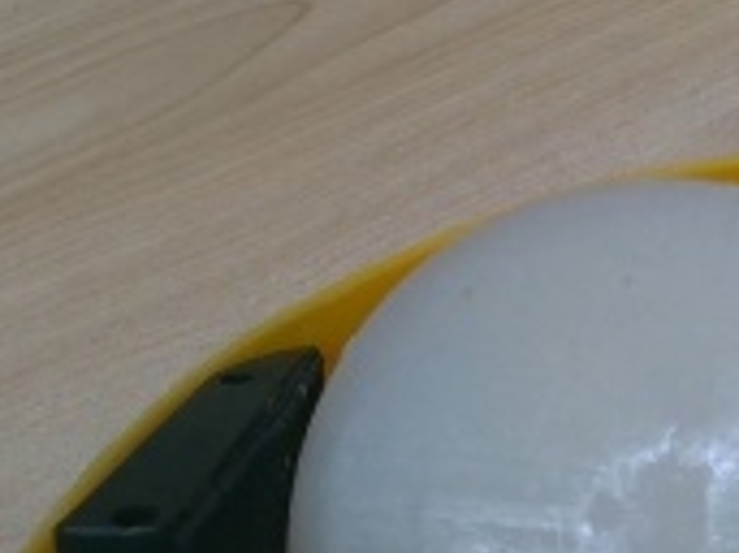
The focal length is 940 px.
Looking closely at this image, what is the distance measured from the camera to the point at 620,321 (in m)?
0.072

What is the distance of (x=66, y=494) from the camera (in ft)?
0.507

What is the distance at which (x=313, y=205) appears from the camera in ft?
0.554

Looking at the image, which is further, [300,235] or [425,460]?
[300,235]

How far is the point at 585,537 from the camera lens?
0.064m

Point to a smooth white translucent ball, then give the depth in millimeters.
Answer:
[676,524], 63 millimeters

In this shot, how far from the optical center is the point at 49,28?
19.8cm

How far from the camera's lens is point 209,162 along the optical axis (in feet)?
0.581

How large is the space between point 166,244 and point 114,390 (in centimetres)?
2.7

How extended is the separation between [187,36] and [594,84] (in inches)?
3.04

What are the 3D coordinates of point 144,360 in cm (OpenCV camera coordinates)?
(-3.6, 1.4, 16.2)

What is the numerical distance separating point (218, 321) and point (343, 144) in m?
0.038

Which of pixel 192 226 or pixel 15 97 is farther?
pixel 15 97

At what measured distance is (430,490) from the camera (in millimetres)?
70

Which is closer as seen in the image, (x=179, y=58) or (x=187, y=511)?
(x=187, y=511)

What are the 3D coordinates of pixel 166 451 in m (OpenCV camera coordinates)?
(-0.016, 0.014, 0.081)

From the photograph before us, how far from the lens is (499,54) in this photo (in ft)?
0.573

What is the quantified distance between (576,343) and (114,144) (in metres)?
0.130
